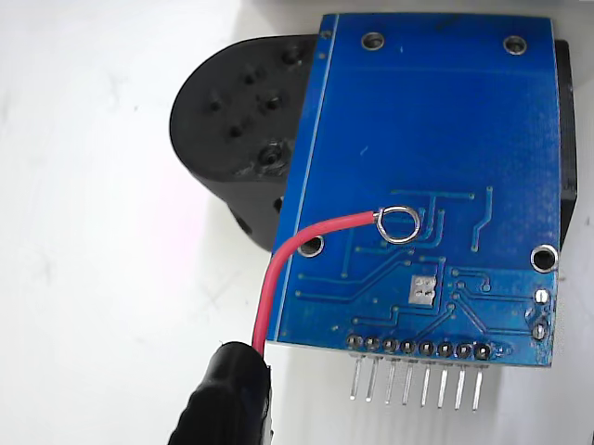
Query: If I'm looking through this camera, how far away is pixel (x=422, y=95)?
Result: ~200 millimeters.
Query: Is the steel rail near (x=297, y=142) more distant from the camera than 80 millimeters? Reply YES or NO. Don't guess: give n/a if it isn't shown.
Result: n/a
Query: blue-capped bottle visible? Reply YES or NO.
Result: NO.
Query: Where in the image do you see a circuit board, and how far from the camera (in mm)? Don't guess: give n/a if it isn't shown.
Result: (x=436, y=130), 193 millimeters
